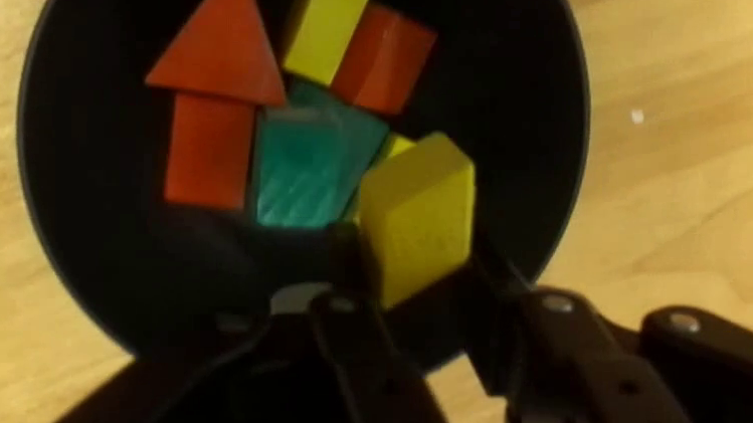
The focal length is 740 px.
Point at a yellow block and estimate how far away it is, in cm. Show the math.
Position in the image: (421, 186)
Endpoints: (407, 151), (438, 280)
Apparent span = √((438 - 407)² + (280 - 151)²) = 133 px
Physical span ≈ 2.6 cm
Depth = focal length × physical span / apparent span = 740 × 2.6 / 133 = 14.5 cm
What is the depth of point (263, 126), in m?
0.230
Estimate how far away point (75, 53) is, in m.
0.222
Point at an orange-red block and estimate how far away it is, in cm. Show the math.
Position in the image: (389, 47)
Endpoints: (363, 108), (404, 16)
Apparent span = √((404 - 363)² + (108 - 16)²) = 101 px
Physical span ≈ 3.4 cm
Depth = focal length × physical span / apparent span = 740 × 3.4 / 101 = 24.9 cm
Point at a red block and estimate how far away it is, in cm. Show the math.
Position in the image: (215, 62)
Endpoints: (190, 19), (284, 89)
Apparent span = √((284 - 190)² + (89 - 19)²) = 117 px
Physical span ≈ 3.6 cm
Depth = focal length × physical span / apparent span = 740 × 3.6 / 117 = 22.8 cm
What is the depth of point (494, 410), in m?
0.331
